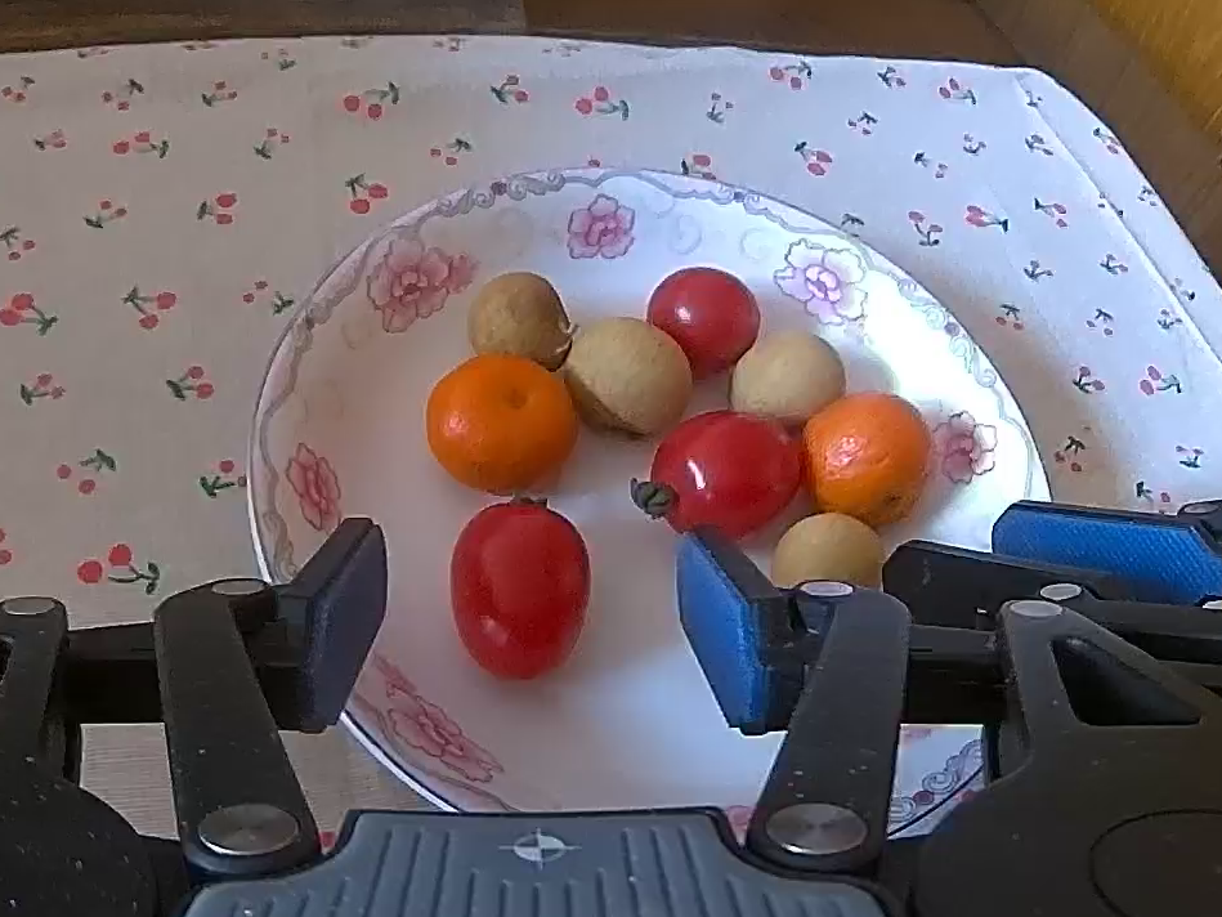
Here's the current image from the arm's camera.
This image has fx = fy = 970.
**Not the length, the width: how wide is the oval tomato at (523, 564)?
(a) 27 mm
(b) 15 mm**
a

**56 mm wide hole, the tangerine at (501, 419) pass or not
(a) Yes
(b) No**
a

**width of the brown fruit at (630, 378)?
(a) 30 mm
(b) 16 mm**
a

